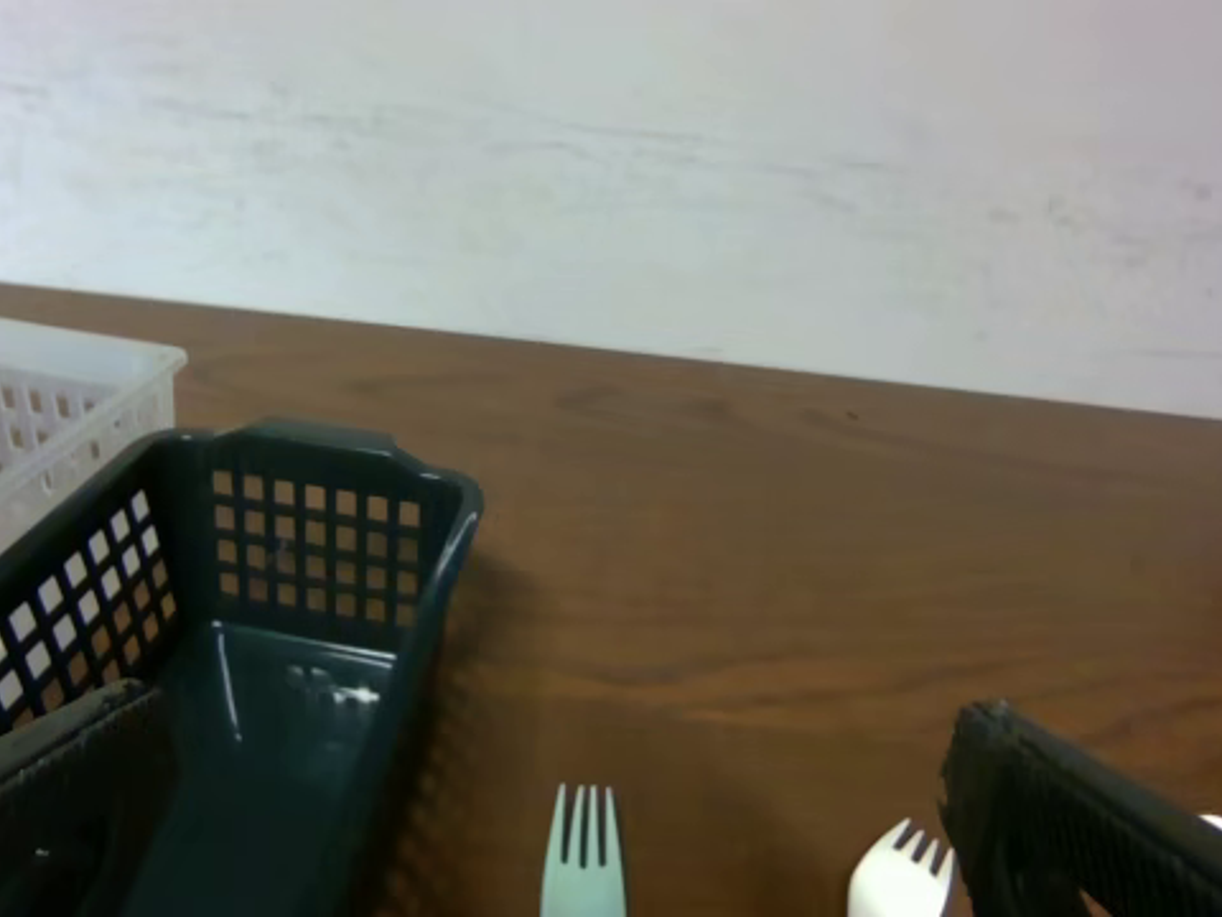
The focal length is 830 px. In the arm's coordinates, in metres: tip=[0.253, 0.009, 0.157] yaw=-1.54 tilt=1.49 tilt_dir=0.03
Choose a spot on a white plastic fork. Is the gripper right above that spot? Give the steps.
White plastic fork: pixel (568, 874)
Where the gripper would land: below the image
Offset right in the image ≈ 0.012 m
Offset up in the image ≈ 0.095 m
Image right, in the arm's axes = (cos(yaw), sin(yaw)) = (cos(-1.54), sin(-1.54)) = (0.031, -1.000)
Image up, in the arm's axes = (-sin(yaw), cos(yaw)) = (1.000, 0.031)
Move = offset right × image right + offset up × image up = 0.012 × (0.031, -1.000) + 0.095 × (1.000, 0.031) = (0.095, -0.009) m
New position = tip + move = (0.253, 0.009) + (0.095, -0.009) = (0.348, 0.000) m
Length of the move = √(0.095² + (-0.009)²) = 0.095 m
Lined up (within 0.02 m)? 0.095 ≥ 0.02, so no
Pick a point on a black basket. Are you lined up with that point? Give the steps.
Black basket: pixel (235, 574)
Where the gripper would land: below the image
Offset right in the image ≈ -0.123 m
Offset up in the image ≈ 0.198 m
Image right, in the arm's axes = (cos(yaw), sin(yaw)) = (cos(-1.54), sin(-1.54)) = (0.031, -1.000)
Image up, in the arm's axes = (-sin(yaw), cos(yaw)) = (1.000, 0.031)
Move = offset right × image right + offset up × image up = -0.123 × (0.031, -1.000) + 0.198 × (1.000, 0.031) = (0.194, 0.129) m
New position = tip + move = (0.253, 0.009) + (0.194, 0.129) = (0.447, 0.138) m
Length of the move = √(0.194² + 0.129²) = 0.233 m
Lined up (within 0.02 m)? 0.233 ≥ 0.02, so no
